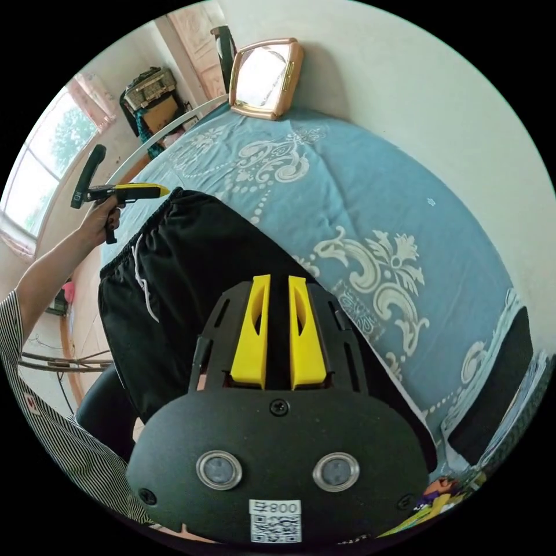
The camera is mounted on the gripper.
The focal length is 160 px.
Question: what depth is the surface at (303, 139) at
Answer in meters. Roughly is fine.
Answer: Around 0.33 meters.

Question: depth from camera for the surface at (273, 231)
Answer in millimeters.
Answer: Around 281 millimeters.

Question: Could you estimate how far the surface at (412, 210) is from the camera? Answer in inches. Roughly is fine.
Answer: Around 9 inches.

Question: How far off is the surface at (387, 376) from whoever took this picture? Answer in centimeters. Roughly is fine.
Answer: Around 19 centimeters.

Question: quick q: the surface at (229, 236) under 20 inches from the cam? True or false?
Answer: True.

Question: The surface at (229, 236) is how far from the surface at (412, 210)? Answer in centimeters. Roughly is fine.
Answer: Around 36 centimeters.

